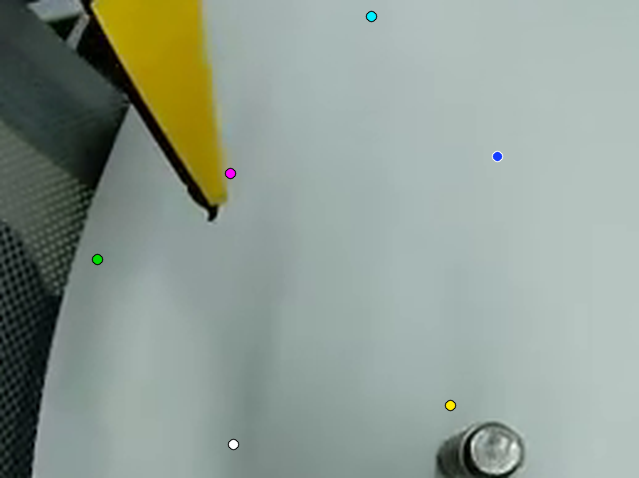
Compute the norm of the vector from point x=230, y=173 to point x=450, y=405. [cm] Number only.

12.7

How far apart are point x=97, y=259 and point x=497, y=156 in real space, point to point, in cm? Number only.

17.2

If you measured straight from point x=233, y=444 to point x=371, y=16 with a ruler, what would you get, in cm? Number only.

21.0

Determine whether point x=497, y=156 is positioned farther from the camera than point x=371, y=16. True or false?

false

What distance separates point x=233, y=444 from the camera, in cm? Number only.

16.7

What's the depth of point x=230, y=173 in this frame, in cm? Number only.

21.7

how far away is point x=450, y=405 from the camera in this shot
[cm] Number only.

16.3

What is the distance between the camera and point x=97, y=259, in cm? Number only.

20.8

